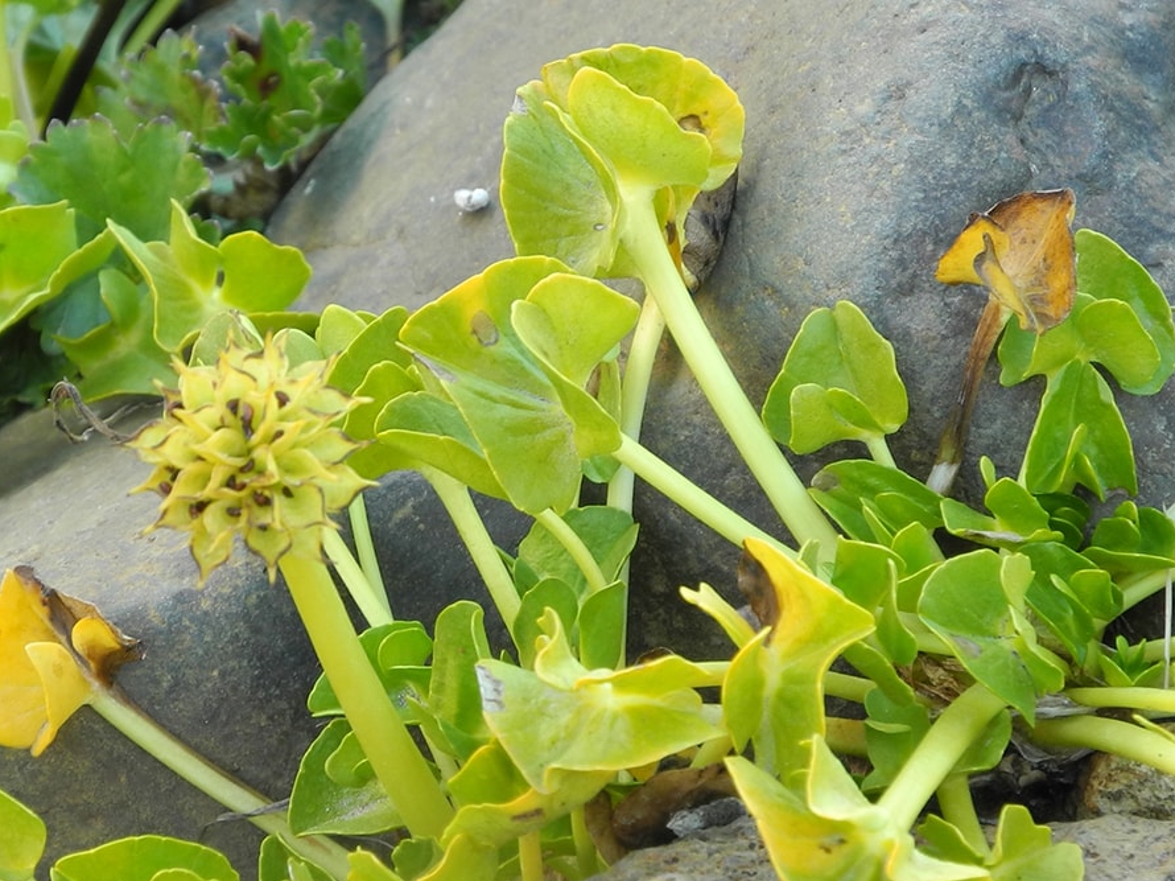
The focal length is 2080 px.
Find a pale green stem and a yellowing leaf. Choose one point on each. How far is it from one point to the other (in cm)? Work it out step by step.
Pale green stem: pixel (720, 377), depth ≈ 17.1 cm
Yellowing leaf: pixel (38, 661), depth ≈ 16.5 cm
Difference in the image plane ≈ 5.9 cm
Depth difference = 17.1 − 16.5 = 0.6 cm
Total distance = √(difference in the image plane² + depth difference²) = √(5.9² + 0.6²) = 5.9 cm
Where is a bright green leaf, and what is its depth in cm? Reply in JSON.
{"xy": [590, 711], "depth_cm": 14.2}
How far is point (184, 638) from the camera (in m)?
0.182
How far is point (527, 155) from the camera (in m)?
0.169
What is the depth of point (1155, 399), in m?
0.176
